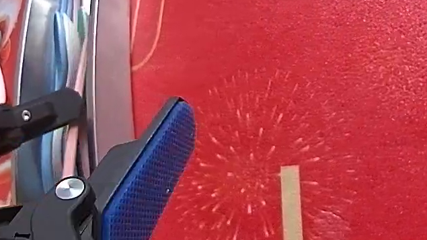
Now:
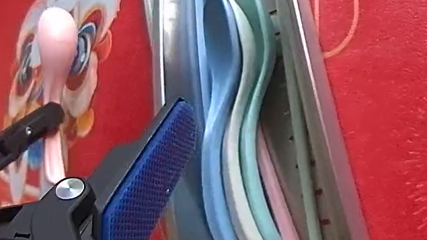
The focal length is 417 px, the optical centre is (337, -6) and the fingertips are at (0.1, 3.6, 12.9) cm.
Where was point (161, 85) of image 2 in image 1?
[19, 87]
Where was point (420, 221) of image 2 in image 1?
[180, 215]
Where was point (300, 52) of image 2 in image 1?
[96, 68]
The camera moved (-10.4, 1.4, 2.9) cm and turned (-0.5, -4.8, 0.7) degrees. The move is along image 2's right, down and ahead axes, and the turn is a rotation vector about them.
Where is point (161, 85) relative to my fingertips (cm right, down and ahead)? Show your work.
Same point in image 1: (19, 87)
Lens distortion: too large to triangulate
Estimated depth ≈ 21.0 cm
Right of the camera ≈ -9.6 cm
Down from the camera ≈ 5.0 cm
Offset = (right, down, depth) - fingertips = (-9.6, 5.0, 21.0) - (0.1, 3.6, 12.9) = (-9.7, 1.4, 8.1) cm
Between the fingers? no
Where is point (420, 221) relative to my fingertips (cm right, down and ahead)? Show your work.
Same point in image 1: (180, 215)
Lens distortion: too large to triangulate
Estimated depth ≈ 16.7 cm
Right of the camera ≈ 3.8 cm
Down from the camera ≈ 10.4 cm
Offset = (right, down, depth) - fingertips = (3.8, 10.4, 16.7) - (0.1, 3.6, 12.9) = (3.7, 6.8, 3.8) cm
Between the fingers? no
